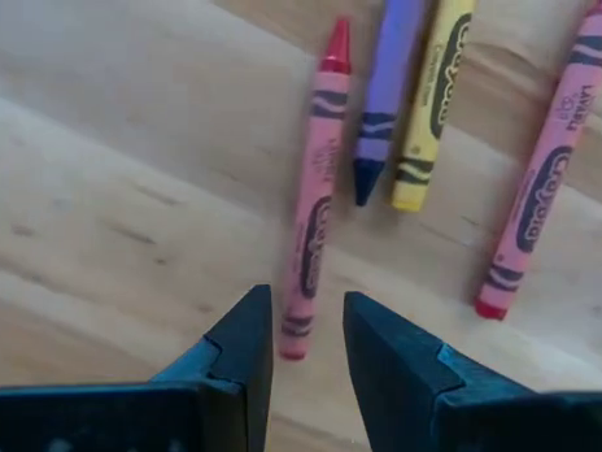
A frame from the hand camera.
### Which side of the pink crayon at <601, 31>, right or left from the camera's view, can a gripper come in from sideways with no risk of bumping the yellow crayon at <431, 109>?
right

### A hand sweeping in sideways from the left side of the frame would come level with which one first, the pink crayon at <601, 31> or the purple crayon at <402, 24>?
the purple crayon

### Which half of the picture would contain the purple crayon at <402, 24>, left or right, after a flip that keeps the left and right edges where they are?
right

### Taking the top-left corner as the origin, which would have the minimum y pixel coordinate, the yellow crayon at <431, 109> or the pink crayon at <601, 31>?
the pink crayon

